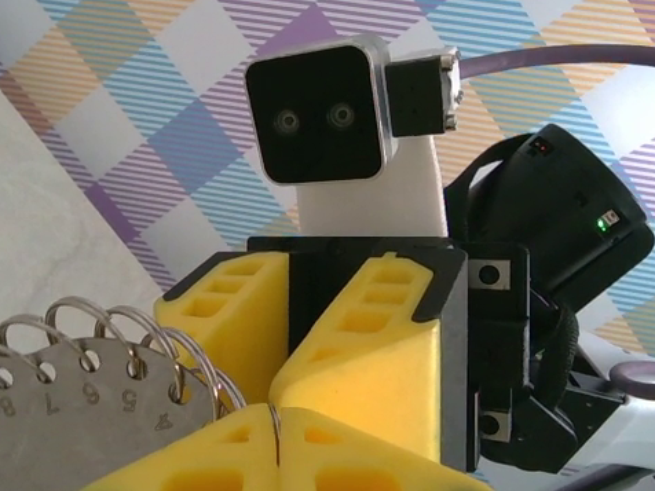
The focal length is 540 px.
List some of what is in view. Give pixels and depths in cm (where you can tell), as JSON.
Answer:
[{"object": "keyring", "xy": [277, 416]}, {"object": "numbered metal plate", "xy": [8, 446], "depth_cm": 11.2}]

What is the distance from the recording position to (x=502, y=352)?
0.537 ft

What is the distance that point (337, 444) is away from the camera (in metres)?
0.078

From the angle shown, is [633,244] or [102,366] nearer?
[102,366]

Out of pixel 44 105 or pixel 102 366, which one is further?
pixel 44 105

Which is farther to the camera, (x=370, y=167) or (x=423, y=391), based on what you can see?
(x=370, y=167)

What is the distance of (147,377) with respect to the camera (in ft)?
0.355

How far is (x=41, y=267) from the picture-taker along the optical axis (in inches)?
18.52

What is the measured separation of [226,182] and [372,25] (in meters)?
0.253

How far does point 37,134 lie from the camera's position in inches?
25.94

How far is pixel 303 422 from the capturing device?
0.276ft

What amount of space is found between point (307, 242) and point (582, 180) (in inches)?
4.58

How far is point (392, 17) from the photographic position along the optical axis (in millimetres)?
611

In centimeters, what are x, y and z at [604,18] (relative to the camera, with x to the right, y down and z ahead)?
(29.8, -24.6, 60.6)

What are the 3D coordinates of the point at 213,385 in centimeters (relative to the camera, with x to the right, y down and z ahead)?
(-2.3, 2.8, 10.8)

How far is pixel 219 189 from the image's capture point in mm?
676

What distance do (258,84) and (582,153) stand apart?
13.5 centimetres

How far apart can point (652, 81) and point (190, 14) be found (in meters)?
0.525
